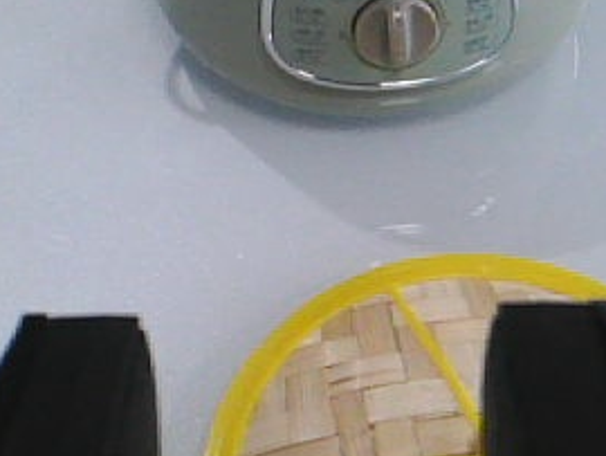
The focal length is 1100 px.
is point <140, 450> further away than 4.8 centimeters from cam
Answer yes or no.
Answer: Yes.
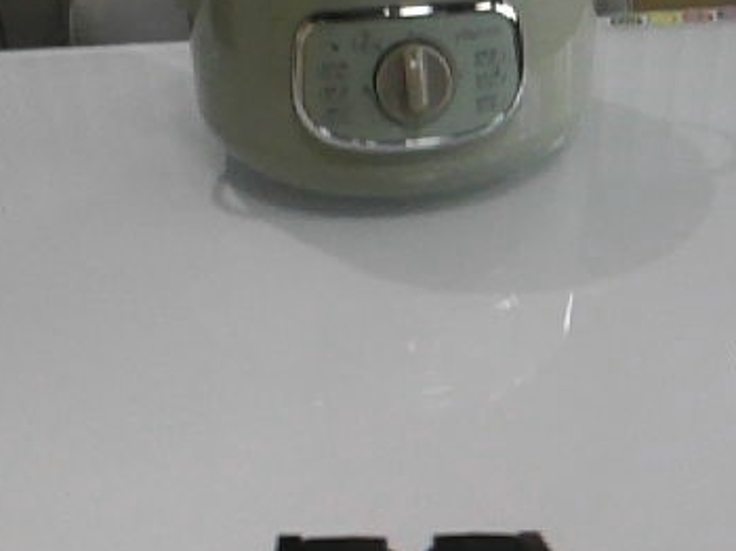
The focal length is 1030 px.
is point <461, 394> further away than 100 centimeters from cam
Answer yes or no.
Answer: No.
